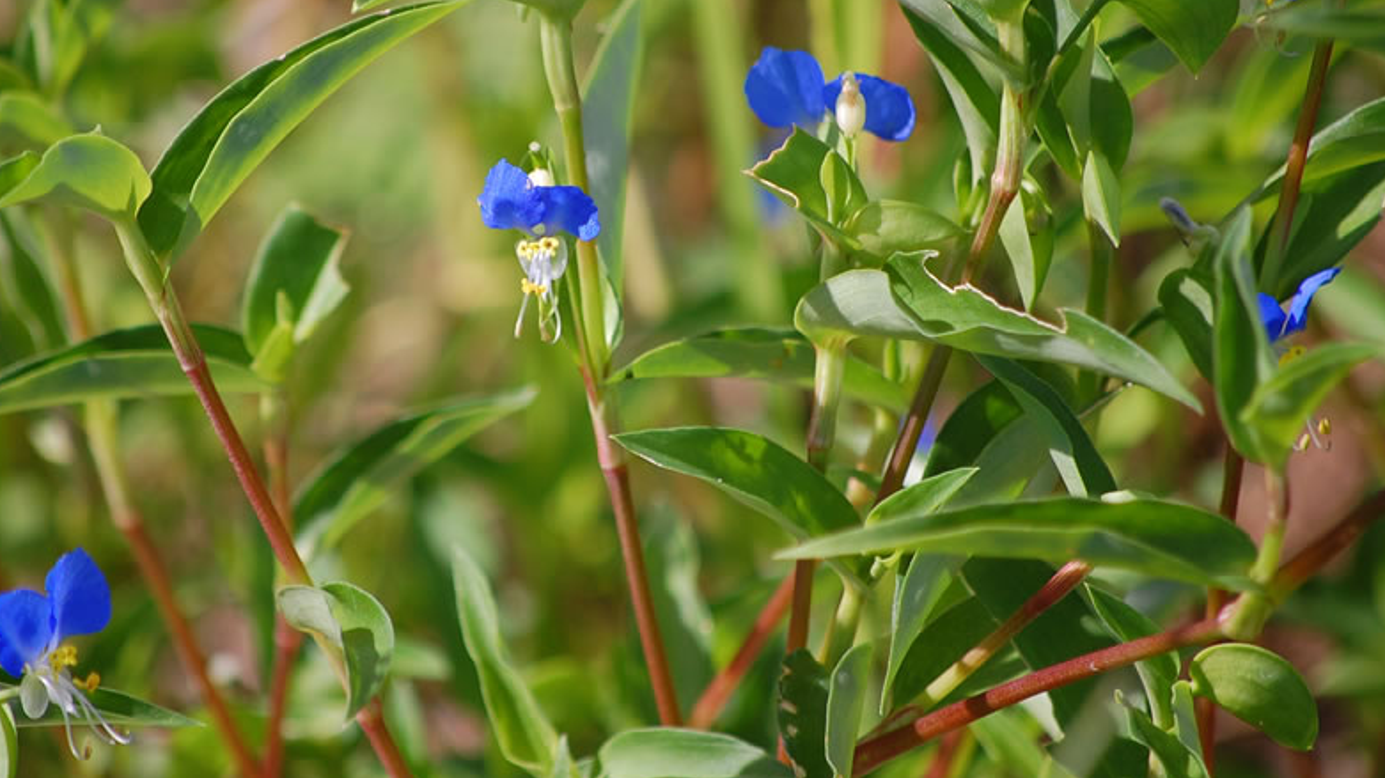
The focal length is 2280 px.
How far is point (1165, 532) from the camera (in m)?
0.273
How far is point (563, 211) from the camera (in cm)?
29.6
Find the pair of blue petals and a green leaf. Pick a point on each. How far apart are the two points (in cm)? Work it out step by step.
Pair of blue petals: pixel (818, 93), depth ≈ 32.0 cm
Green leaf: pixel (1061, 537), depth ≈ 26.6 cm
Gap in the image plane ≈ 6.1 cm
Depth gap = 32.0 - 26.6 = 5.4 cm
Total distance = √(gap in the image plane² + depth gap²) = √(6.1² + 5.4²) = 8.1 cm
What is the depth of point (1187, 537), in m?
0.274
